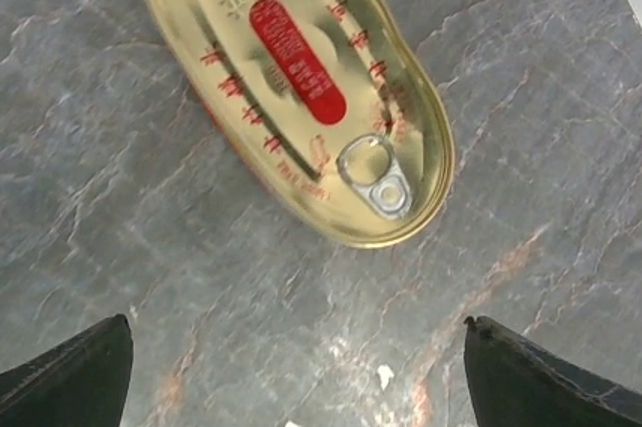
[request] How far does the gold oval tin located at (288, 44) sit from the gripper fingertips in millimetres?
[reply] 113 mm
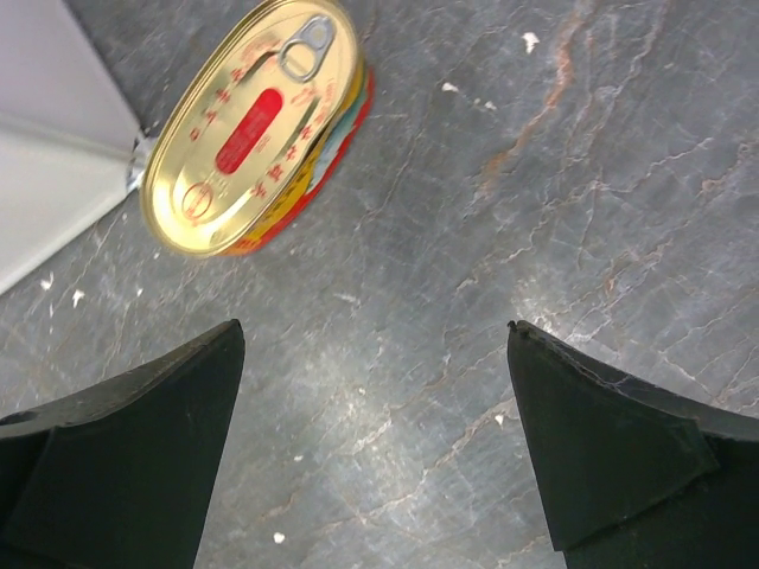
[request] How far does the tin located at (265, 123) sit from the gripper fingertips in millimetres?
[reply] 139 mm
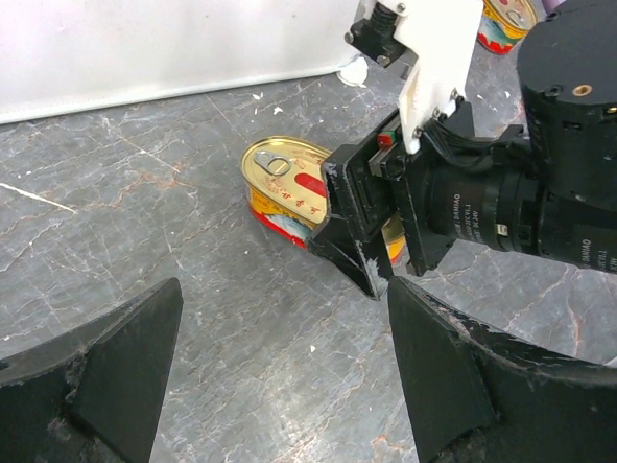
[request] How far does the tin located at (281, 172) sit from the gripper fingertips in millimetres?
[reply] 192 mm
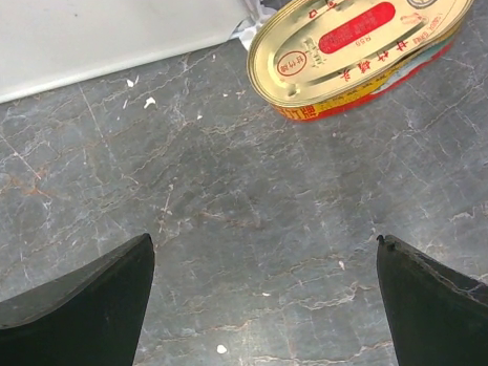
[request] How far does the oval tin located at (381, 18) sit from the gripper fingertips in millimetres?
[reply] 180 mm
